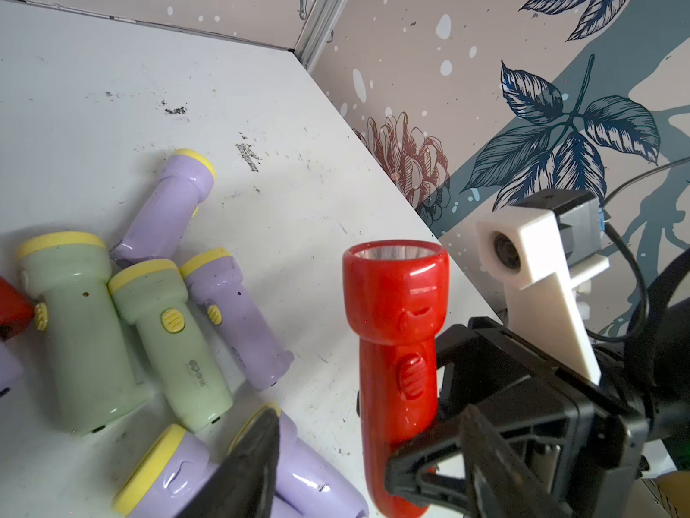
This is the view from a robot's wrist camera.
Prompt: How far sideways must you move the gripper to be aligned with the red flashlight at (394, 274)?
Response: Right: 0.009 meters.

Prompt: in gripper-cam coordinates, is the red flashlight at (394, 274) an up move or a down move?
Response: Up.

